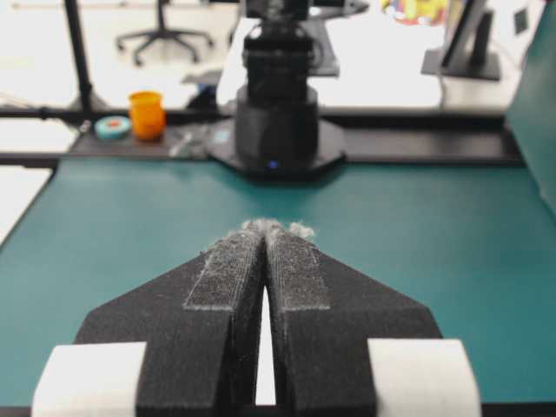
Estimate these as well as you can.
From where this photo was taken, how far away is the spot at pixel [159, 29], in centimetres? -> 312.9 centimetres
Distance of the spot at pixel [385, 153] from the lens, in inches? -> 32.9 inches
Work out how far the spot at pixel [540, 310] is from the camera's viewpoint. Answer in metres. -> 0.549 metres
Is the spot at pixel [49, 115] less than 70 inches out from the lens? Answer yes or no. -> yes
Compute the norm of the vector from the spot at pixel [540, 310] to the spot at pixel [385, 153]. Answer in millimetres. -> 353 millimetres
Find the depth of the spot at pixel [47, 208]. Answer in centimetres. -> 67.7 centimetres
